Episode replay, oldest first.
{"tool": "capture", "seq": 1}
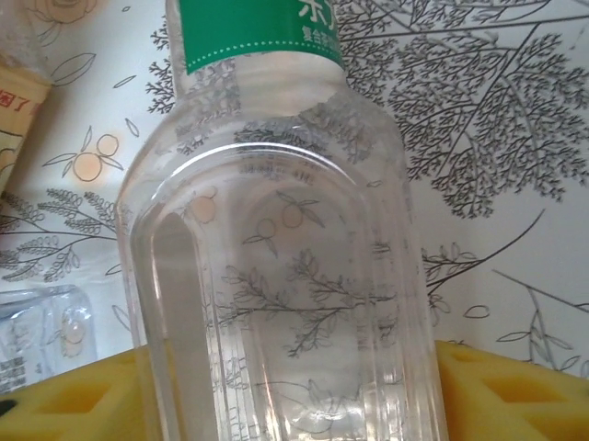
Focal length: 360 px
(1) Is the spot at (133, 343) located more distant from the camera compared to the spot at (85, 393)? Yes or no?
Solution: yes
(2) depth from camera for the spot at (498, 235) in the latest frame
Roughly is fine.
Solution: Approximately 11 centimetres.
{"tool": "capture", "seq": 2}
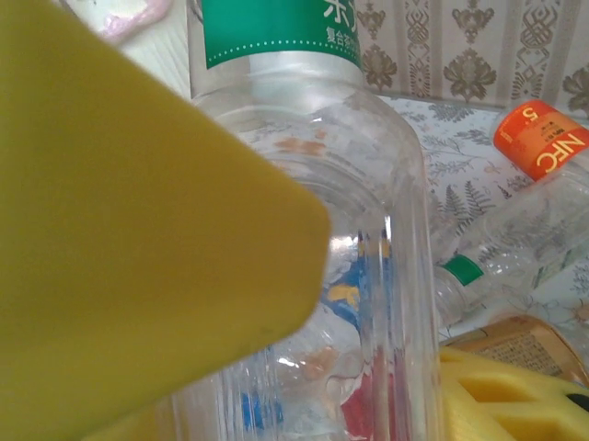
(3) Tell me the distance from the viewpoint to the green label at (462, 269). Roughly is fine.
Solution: Close to 27 centimetres.
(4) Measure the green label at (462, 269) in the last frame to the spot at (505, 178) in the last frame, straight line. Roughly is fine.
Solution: Best guess: 16 centimetres.
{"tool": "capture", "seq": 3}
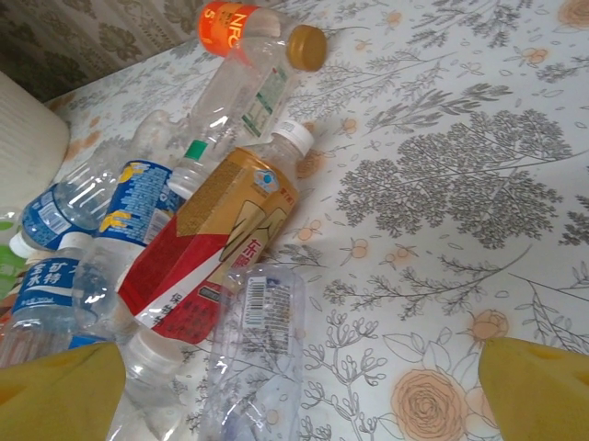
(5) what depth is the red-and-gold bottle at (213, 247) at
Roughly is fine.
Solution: 24 centimetres.
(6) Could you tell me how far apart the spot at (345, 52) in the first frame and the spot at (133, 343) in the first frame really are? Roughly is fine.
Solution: Roughly 12 centimetres in a straight line.
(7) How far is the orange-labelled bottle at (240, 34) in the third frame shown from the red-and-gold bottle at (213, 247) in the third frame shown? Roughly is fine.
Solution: 24 centimetres
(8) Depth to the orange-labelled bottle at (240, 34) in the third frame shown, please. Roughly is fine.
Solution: I'd estimate 36 centimetres.
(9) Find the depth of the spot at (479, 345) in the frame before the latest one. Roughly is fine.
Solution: Looks like 21 centimetres.
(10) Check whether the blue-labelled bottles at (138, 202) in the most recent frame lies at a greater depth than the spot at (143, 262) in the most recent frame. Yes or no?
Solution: yes
